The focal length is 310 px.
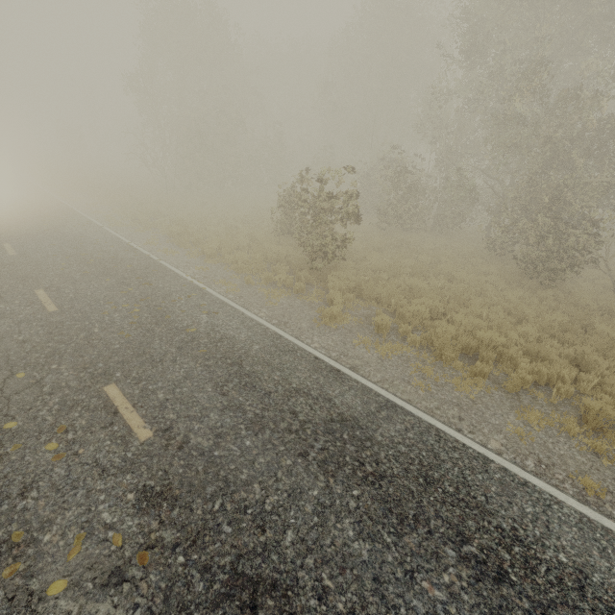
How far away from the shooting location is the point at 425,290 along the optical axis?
34.7 ft

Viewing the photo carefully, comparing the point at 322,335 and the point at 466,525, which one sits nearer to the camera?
the point at 466,525

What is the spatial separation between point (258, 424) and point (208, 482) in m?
1.13

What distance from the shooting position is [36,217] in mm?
14453

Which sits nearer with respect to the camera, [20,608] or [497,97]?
[20,608]

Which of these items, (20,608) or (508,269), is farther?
(508,269)

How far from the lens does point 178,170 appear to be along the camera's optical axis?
24.6m

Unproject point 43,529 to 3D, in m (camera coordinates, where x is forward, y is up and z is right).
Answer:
(3.34, -2.42, -2.87)

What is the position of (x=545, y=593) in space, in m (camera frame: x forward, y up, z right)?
(3.26, -3.03, 2.52)

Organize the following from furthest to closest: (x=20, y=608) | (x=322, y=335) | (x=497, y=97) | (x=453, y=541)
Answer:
1. (x=497, y=97)
2. (x=322, y=335)
3. (x=453, y=541)
4. (x=20, y=608)

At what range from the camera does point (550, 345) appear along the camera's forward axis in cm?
852

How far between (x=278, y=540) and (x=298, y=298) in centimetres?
695

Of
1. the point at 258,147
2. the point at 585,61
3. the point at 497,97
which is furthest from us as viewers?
the point at 258,147

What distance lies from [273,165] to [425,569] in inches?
1189

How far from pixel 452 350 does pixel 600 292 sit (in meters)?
10.6

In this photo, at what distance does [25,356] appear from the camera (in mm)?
5770

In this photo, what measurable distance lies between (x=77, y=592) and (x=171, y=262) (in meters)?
10.0

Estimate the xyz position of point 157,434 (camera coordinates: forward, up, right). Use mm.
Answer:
(4512, -1868, -2207)

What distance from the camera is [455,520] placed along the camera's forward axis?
12.6 ft

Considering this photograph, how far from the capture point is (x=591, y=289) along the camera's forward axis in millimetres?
12844

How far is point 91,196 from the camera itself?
69.8 feet

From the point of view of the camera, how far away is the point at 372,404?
5.61 m

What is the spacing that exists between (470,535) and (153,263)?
11103mm
